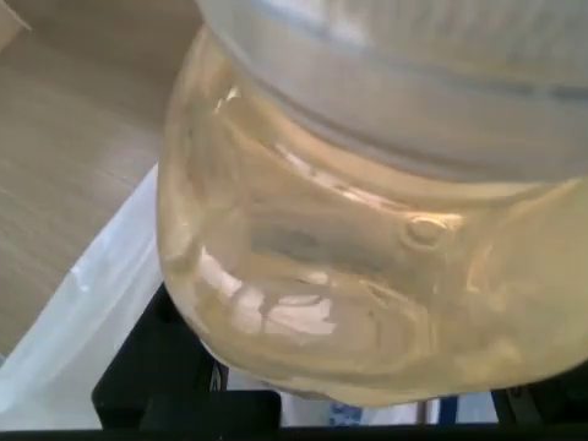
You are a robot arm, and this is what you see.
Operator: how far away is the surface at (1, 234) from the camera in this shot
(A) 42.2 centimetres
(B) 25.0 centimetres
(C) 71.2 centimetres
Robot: A
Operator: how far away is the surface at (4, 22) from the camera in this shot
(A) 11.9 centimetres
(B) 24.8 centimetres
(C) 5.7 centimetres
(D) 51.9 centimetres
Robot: D
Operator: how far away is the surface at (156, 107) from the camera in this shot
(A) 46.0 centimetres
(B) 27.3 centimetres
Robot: A
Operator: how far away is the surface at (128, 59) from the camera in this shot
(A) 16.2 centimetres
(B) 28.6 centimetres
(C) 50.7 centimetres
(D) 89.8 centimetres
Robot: C
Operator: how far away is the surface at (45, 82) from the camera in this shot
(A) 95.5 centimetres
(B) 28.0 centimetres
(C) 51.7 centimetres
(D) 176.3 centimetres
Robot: C
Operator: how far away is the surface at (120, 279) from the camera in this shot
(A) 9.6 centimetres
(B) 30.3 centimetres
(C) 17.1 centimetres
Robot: B
